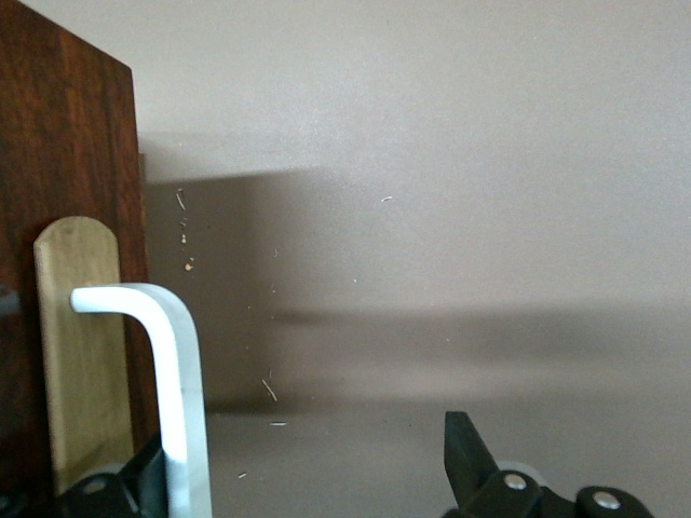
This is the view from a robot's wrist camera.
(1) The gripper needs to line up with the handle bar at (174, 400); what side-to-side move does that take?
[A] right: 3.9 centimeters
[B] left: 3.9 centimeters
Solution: [B] left: 3.9 centimeters
